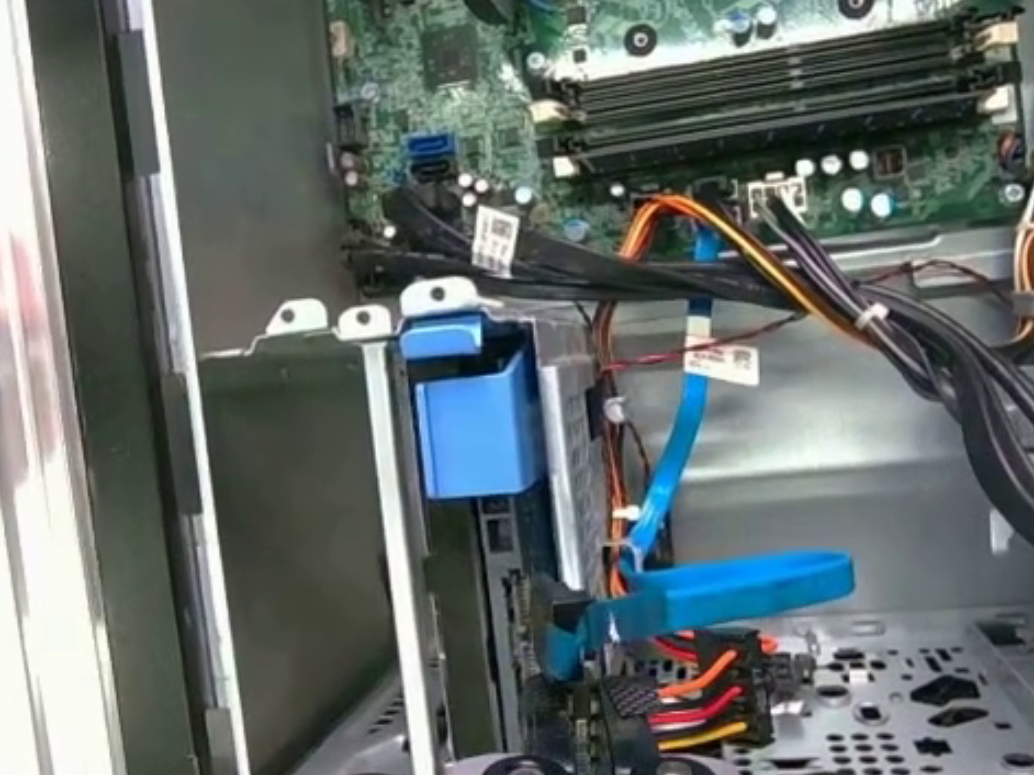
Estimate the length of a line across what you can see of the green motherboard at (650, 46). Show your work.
Physical size ≈ 24.1 cm
Endpoints: (330, 46), (1013, 46)
Size in pixels = 1013 − 330 = 683 px
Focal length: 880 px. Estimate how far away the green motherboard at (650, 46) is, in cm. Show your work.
Distance from the camera = focal length × physical size ÷ size in pixels = 880 × 24.1 ÷ 683 = 31.1 cm
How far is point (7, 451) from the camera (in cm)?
40.6
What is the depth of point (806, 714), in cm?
27.6
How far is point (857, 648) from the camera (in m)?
0.319
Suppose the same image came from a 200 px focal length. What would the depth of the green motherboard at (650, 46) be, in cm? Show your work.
Distance from the camera = focal length × physical size ÷ size in pixels = 200 × 24.1 ÷ 683 = 7.1 cm
